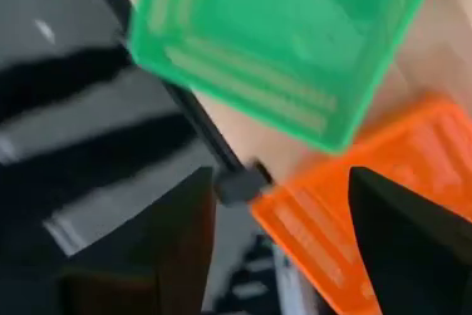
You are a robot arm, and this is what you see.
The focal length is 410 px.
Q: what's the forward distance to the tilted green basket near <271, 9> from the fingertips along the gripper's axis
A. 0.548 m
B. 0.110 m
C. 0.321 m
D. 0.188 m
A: D
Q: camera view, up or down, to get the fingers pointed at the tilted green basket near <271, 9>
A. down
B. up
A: B
